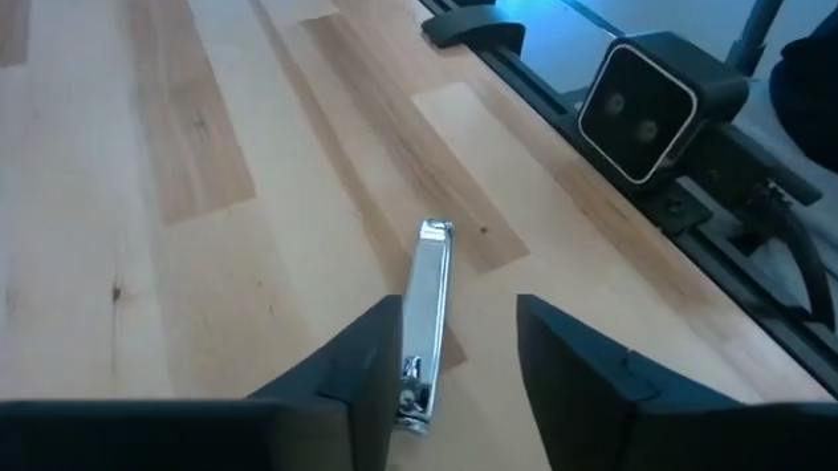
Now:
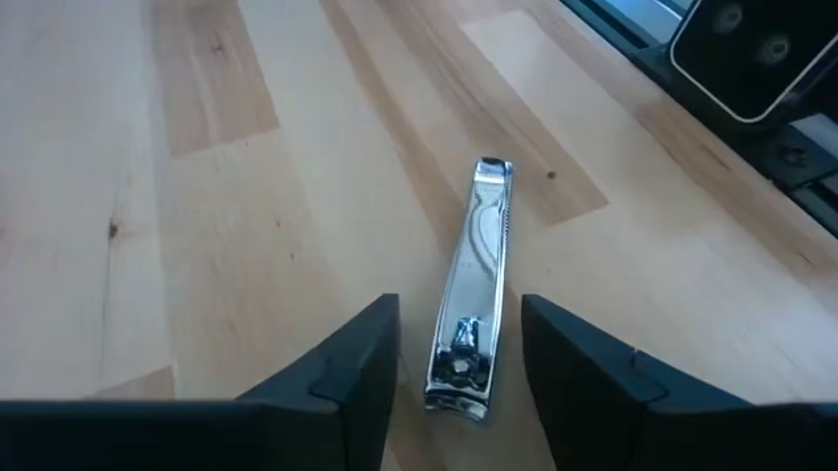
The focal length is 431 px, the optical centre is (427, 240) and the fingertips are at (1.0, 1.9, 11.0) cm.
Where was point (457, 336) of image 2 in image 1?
[405, 369]
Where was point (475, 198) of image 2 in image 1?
[420, 253]
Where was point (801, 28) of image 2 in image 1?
[663, 116]
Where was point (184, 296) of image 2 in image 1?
[182, 350]
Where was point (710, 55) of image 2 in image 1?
[605, 130]
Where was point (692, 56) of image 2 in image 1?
[594, 129]
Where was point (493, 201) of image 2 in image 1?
[436, 255]
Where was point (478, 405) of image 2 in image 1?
[422, 424]
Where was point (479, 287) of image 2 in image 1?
[423, 328]
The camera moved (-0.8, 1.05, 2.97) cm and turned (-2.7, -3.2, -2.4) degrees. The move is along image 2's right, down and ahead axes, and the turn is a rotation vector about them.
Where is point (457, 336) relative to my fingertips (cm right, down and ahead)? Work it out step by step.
Match in image 1: (405, 369)
Lens distortion: small
Without the rotation = (405, 369) rotated by (2.7, 3.2, 2.4) degrees = (424, 346)
Disparity in x = 424 - 457 = -33 px
Pixels from centre = 424 - 427 = -3 px
Depth = (focal length * move right - pixels from centre * move ahead) / disparity = (431 * (-0.8) - (-3) * 2.97) / (-33) = (-344.8 - (-8.91)) / (-33) = -335.89 / (-33) = 10.2 cm
Right of the camera = (x - centre x) * depth / focal length = (457 - 427) * 10.2 / 431 = 0.7 cm
Down from the camera = (y - centre y) * depth / focal length = (336 - 240) * 10.2 / 431 = 2.3 cm
Offset = (right, down, depth) - fingertips = (0.7, 2.3, 10.2) - (1.0, 1.9, 11.0) = (-0.3, 0.4, -0.8) cm
Is that point where the fingertips would close? yes
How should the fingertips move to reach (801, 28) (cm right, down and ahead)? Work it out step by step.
Match in image 1: (663, 116)
Lens distortion: small
Without the rotation = (663, 116) rotated by (2.7, 3.2, 2.4) degrees = (705, 100)
Disparity in x = 705 - 801 = -96 px
Pixels from centre = 705 - 427 = 278 px
Depth = (focal length * move right - pixels from centre * move ahead) / disparity = (431 * (-0.8) - 278 * 2.97) / (-96) = (-344.8 - 825.66) / (-96) = -1170.46 / (-96) = 12.2 cm
Right of the camera ~ 10.7 cm
Down from the camera ~ -6.1 cm
Offset = (right, down, depth) - fingertips = (10.7, -6.1, 12.2) - (1.0, 1.9, 11.0) = (9.7, -8.0, 1.2) cm
Is that point where the fingertips would close? no
